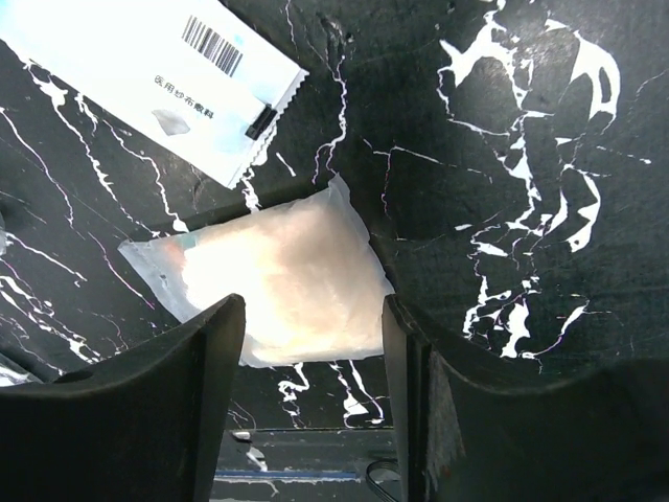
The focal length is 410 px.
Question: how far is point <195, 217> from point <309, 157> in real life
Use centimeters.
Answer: The real-world distance between point <309, 157> and point <195, 217> is approximately 6.3cm.

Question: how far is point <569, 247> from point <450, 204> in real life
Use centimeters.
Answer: The real-world distance between point <450, 204> and point <569, 247> is approximately 5.1cm.

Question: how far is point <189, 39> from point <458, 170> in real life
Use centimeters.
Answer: The real-world distance between point <458, 170> and point <189, 39> is approximately 10.1cm.

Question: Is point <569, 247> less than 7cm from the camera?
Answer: No.

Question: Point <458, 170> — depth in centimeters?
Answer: Relative to the camera, point <458, 170> sits at a depth of 14.9cm.

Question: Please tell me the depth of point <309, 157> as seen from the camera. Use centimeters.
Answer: The z-distance from the camera to point <309, 157> is 15.6cm.

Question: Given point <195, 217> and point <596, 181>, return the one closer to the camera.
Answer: Between point <195, 217> and point <596, 181>, the one closer to the camera is point <596, 181>.

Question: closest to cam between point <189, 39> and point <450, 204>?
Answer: In the depth comparison of point <189, 39> and point <450, 204>, the closer one is point <189, 39>.

